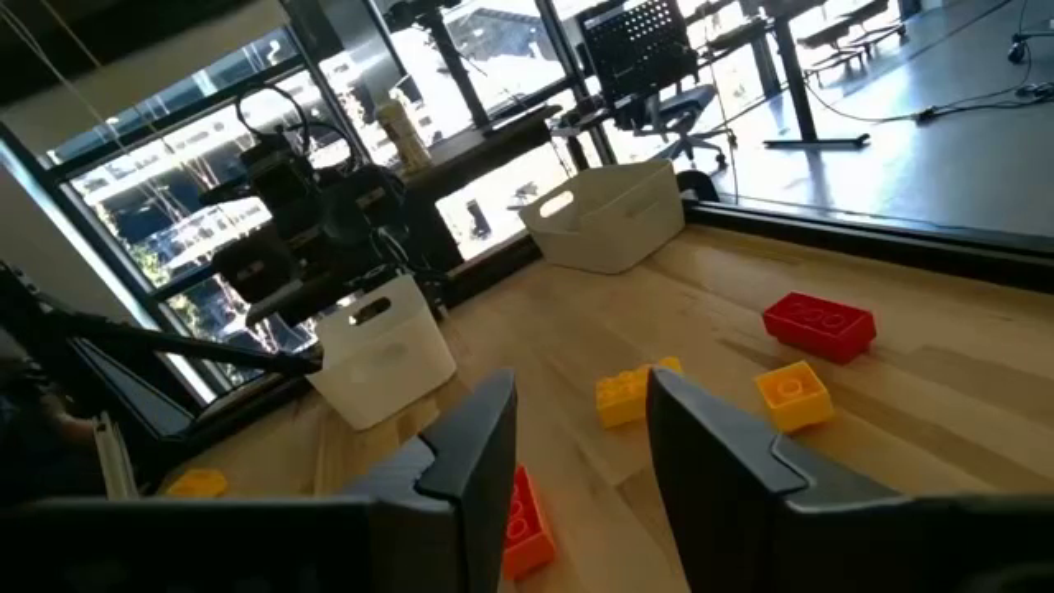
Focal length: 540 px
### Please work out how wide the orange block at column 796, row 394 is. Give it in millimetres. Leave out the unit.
33

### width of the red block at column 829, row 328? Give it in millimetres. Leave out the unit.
37

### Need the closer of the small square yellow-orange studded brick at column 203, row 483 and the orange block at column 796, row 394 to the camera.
orange block

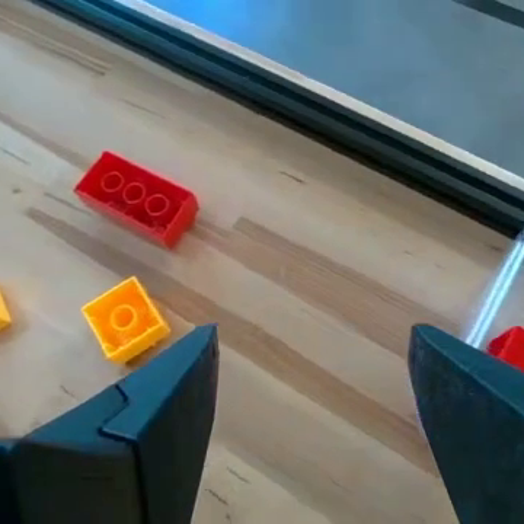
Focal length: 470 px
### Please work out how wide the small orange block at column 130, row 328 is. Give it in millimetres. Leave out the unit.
32

